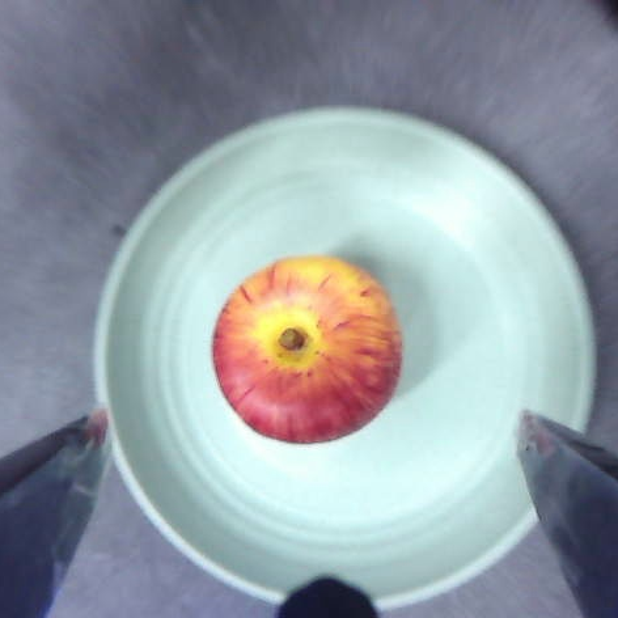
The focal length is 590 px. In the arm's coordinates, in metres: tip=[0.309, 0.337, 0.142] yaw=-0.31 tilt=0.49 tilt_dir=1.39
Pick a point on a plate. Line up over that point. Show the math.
Plate: at (233, 490)
Going straight down, the gripper lands at: (328, 413)
Error right in the picture ≈ -0.045 m
Error up in the picture ≈ -0.037 m
Picture right, in the arm's axes = (cos(yaw), sin(yaw)) = (cos(-0.31), sin(-0.31)) = (0.952, -0.305)
Picture up, in the arm's axes = (-sin(yaw), cos(yaw)) = (0.305, 0.952)
Move = error right * picture right + error up * picture up = -0.045 * (0.952, -0.305) + (-0.037) * (0.305, 0.952) = (-0.054, -0.021) m
Goal = tip + move = (0.309, 0.337) + (-0.054, -0.021) = (0.255, 0.316) m
Length of the move = sqrt((-0.054)^2 + (-0.021)^2) = 0.058 m
Lined up to begin with (within 0.02 m)? 0.058 >= 0.02, so no
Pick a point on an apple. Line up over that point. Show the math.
Apple: at (305, 347)
Going straight down, the gripper lands at: (328, 413)
Error right in the picture ≈ -0.008 m
Error up in the picture ≈ 0.022 m
Picture right, in the arm's axes = (cos(yaw), sin(yaw)) = (cos(-0.31), sin(-0.31)) = (0.952, -0.305)
Picture up, in the arm's axes = (-sin(yaw), cos(yaw)) = (0.305, 0.952)
Move = error right * picture right + error up * picture up = -0.008 * (0.952, -0.305) + 0.022 * (0.305, 0.952) = (-0.001, 0.023) m
Goal = tip + move = (0.309, 0.337) + (-0.001, 0.023) = (0.308, 0.360) m
Length of the move = sqrt((-0.001)^2 + 0.023^2) = 0.023 m
Lined up to begin with (within 0.02 m)? 0.023 >= 0.02, so no
